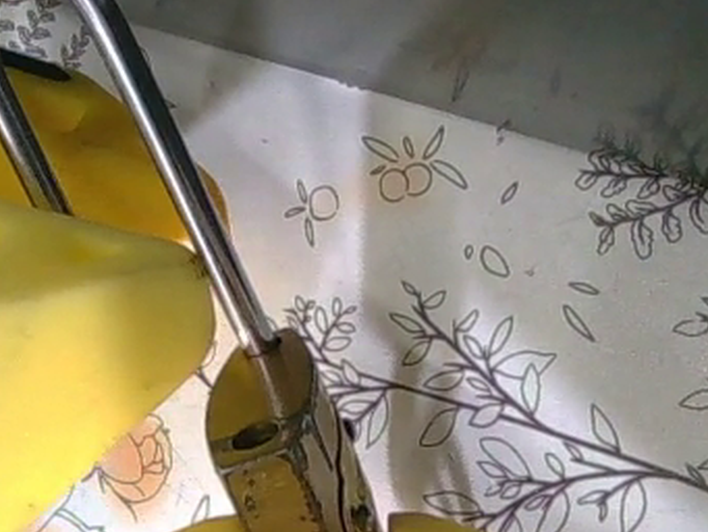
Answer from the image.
From this vantage point, how far off is the surface at [399, 192]?
about 4.8 in

Let me know the depth of the padlock at pixel [300, 518].
about 3.2 in

please estimate depth for the surface at [482, 462]
about 4.3 in

Which is nearer to us in this shot, the surface at [395, 109] or the surface at [410, 19]?
the surface at [410, 19]

The surface at [206, 77] closer than the surface at [117, 420]? Write 1 for yes and 0 for no.
0

